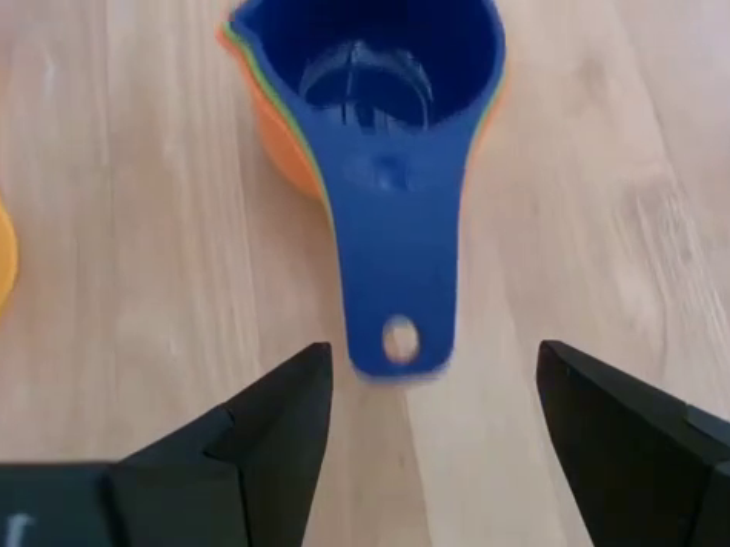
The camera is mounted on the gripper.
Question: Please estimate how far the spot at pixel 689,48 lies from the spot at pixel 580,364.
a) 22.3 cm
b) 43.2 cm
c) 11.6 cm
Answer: a

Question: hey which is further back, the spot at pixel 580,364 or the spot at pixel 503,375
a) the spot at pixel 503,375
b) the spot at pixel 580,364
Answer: a

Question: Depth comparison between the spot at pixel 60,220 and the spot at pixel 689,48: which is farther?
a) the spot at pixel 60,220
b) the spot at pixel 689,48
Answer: b

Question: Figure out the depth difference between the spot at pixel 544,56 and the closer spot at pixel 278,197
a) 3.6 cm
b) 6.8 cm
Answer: a

